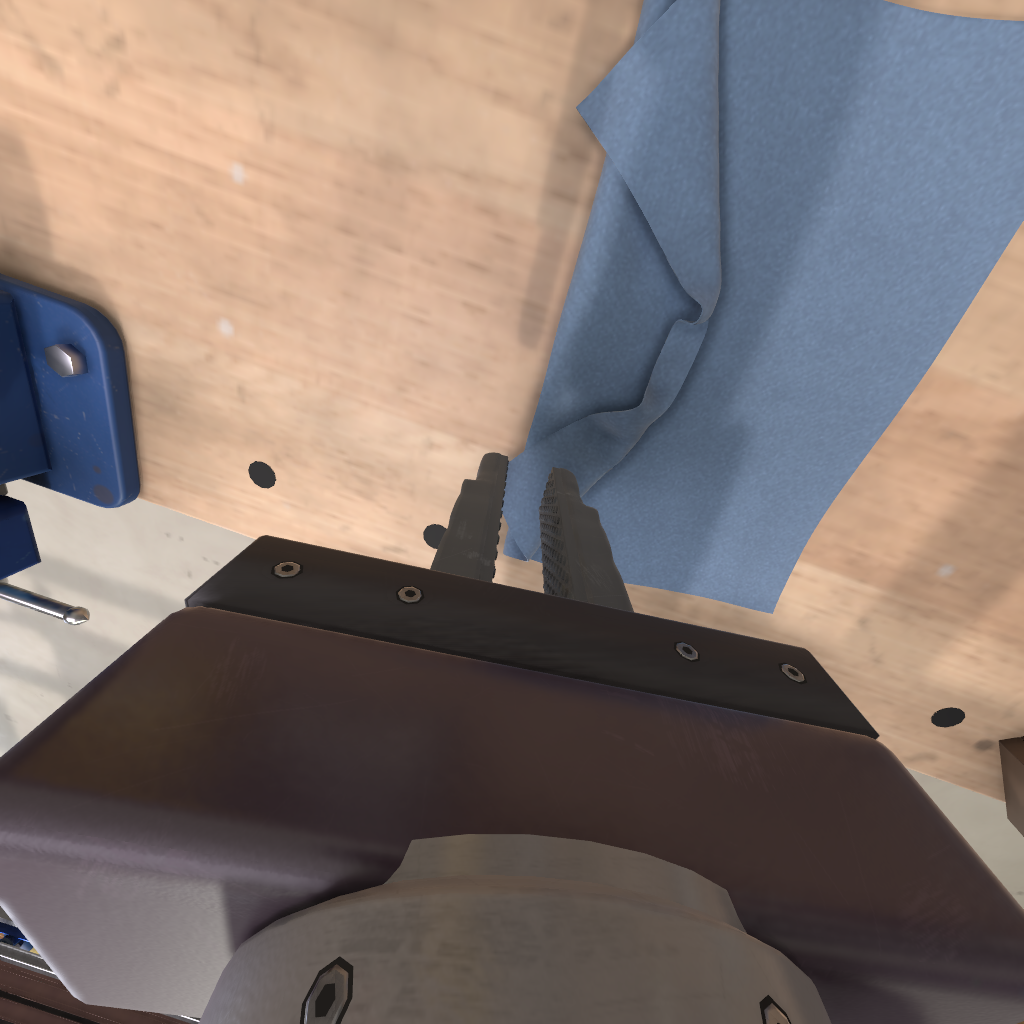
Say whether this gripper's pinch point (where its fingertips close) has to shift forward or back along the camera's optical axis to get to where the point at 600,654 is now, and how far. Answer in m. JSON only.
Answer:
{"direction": "back", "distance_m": 0.119}

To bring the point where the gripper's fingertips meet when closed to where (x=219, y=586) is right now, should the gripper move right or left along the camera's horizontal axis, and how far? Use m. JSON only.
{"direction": "left", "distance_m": 0.050}

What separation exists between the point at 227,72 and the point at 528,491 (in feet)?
0.75

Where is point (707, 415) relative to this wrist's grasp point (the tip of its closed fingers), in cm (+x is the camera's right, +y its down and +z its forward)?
(9.5, -3.7, 2.0)

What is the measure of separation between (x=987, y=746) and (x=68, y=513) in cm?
231.4

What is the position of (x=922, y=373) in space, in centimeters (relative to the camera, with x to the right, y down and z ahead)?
(19.1, -6.4, 18.5)

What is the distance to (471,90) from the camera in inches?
6.51

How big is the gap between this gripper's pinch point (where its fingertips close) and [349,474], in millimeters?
126

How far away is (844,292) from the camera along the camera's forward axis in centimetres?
17.6

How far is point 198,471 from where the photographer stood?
263mm

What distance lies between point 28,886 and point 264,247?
0.25m

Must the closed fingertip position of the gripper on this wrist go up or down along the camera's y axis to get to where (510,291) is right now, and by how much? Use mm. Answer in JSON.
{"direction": "up", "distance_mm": 95}

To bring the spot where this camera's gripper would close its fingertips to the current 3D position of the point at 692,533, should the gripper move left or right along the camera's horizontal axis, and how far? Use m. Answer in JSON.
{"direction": "right", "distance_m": 0.101}

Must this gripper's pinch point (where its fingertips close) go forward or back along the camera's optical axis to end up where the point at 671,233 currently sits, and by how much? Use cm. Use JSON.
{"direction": "back", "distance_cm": 1.9}

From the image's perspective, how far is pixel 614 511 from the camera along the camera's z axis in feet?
0.77

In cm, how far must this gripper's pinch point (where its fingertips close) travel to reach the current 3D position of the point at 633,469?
7.4

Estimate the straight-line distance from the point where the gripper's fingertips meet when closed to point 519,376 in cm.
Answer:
6.4

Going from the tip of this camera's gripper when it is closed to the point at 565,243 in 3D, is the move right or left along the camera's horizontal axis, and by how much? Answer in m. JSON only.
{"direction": "right", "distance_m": 0.019}

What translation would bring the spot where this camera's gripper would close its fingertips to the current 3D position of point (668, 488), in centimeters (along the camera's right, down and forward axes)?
(8.3, -0.1, 3.9)

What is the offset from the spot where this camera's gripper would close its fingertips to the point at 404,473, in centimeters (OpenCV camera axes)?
(-7.2, -1.1, 5.8)
